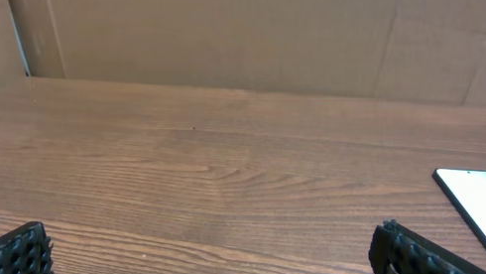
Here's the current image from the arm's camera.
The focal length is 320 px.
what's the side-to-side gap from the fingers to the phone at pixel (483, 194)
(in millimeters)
295 millimeters to the right.
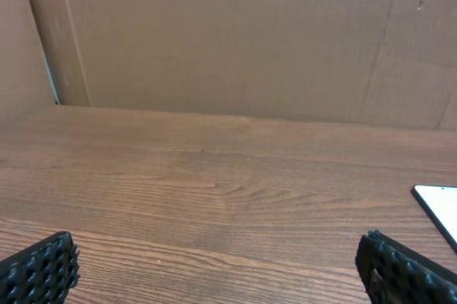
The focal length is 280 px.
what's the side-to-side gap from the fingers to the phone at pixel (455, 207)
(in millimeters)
295 millimeters to the right.
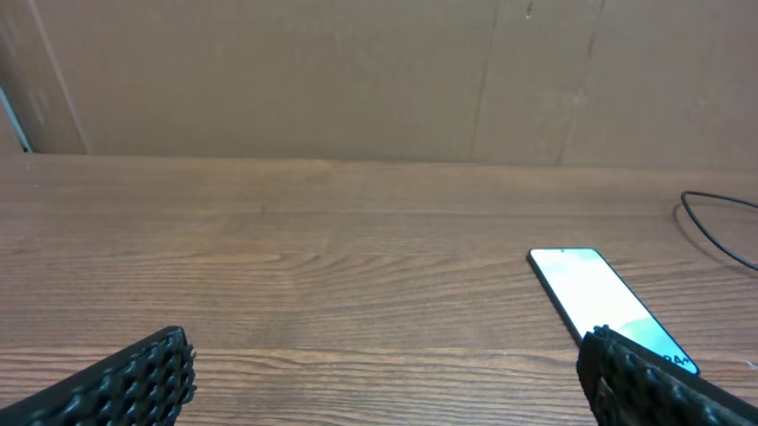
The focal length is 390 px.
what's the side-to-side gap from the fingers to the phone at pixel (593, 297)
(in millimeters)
192 millimeters to the right.
